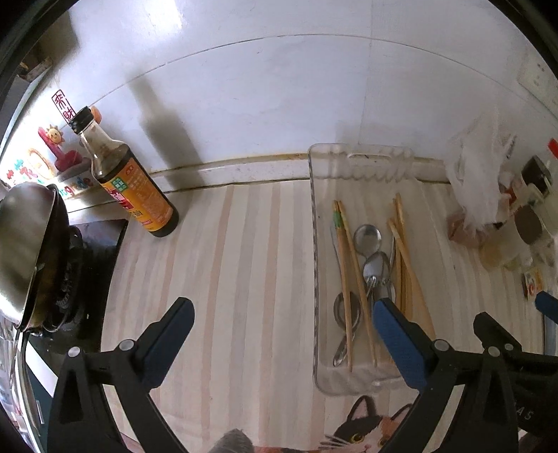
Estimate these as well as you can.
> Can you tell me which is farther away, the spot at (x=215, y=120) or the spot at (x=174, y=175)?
spot at (x=174, y=175)
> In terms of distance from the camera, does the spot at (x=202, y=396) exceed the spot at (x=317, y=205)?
No
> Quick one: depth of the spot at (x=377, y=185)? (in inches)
13.0
